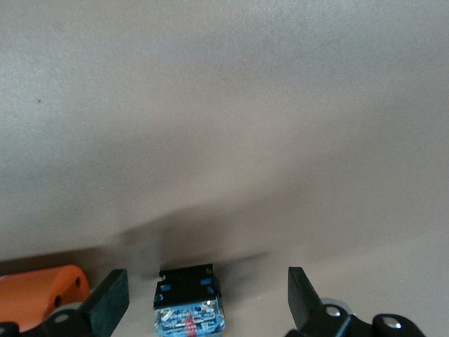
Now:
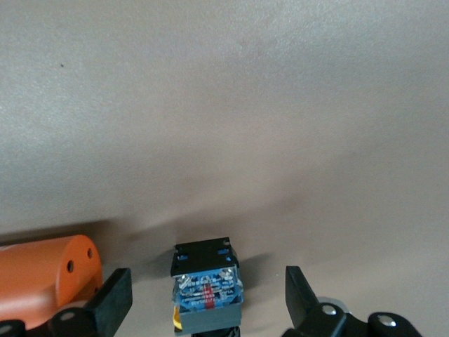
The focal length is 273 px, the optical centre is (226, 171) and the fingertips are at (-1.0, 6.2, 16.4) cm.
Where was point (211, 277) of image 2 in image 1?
[192, 310]
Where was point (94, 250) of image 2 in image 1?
[83, 278]
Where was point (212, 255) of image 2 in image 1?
[194, 286]
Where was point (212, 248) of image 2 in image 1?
[195, 277]
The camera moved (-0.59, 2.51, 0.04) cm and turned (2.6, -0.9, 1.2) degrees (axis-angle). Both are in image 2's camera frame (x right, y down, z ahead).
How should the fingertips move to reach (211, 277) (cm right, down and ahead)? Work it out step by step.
Match in image 1: (192, 310)
Lens distortion: small
Corrected for the turn = (192, 310) rotated by (-2.6, 0.9, -1.2) degrees = (199, 326)
Shift in y = 326 − 277 = 49 px
Pixels from centre = 326 − 171 = 155 px
Depth = (focal length × move down − pixels from centre × move ahead) ÷ shift = (273 × 2.51 − 155 × 0.04) ÷ 49 = (685.23 − 6.2) ÷ 49 = 679.03 ÷ 49 = 13.9 cm
Right of the camera = (x − centre x) × depth ÷ focal length = (211 − 226) × 13.9 ÷ 273 = -0.8 cm
Down from the camera = (y − centre y) × depth ÷ focal length = (277 − 171) × 13.9 ÷ 273 = 5.4 cm
From the fingertips = (right, down, depth) − fingertips = (-0.8, 5.4, 13.9) − (-1.0, 6.2, 16.4) = (0.2, -0.8, -2.5) cm
Would the fingertips close on that exact spot? yes
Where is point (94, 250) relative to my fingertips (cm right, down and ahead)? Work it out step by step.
Match in image 1: (83, 278)
Lens distortion: small
Corrected for the turn = (83, 278) rotated by (-2.6, 0.9, -1.2) degrees = (88, 295)
Shift in y = 295 − 250 = 45 px
Pixels from centre = 295 − 171 = 124 px
Depth = (focal length × move down − pixels from centre × move ahead) ÷ shift = (273 × 2.51 − 124 × 0.04) ÷ 45 = (685.23 − 4.96) ÷ 45 = 680.27 ÷ 45 = 15.1 cm
Right of the camera = (x − centre x) × depth ÷ focal length = (94 − 226) × 15.1 ÷ 273 = -7.3 cm
Down from the camera = (y − centre y) × depth ÷ focal length = (250 − 171) × 15.1 ÷ 273 = 4.4 cm
From the fingertips = (right, down, depth) − fingertips = (-7.3, 4.4, 15.1) − (-1.0, 6.2, 16.4) = (-6.3, -1.8, -1.3) cm
Would the fingertips close on that exact spot? no
